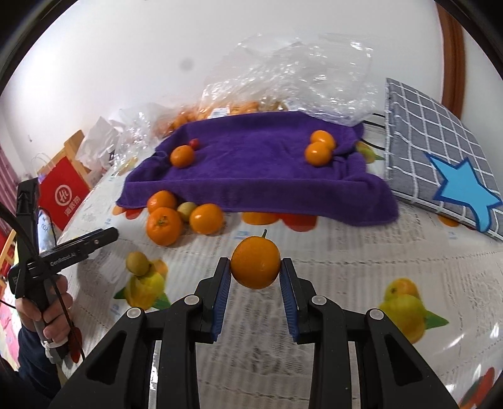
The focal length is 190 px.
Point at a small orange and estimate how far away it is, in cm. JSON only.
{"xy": [255, 262], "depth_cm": 10.7}
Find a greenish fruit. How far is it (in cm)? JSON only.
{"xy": [137, 264], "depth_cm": 17.4}
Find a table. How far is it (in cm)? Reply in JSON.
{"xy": [345, 251], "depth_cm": 16.4}
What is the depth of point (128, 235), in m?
0.230
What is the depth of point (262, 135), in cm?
33.3
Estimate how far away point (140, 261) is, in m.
0.177
